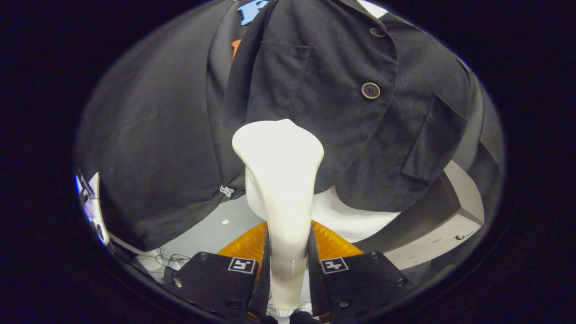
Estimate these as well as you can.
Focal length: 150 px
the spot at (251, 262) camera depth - 2.4 inches
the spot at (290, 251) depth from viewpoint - 3.6 inches
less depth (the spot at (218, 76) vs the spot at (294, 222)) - the spot at (294, 222)
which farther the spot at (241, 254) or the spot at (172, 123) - the spot at (172, 123)
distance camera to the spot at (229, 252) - 2.9 inches
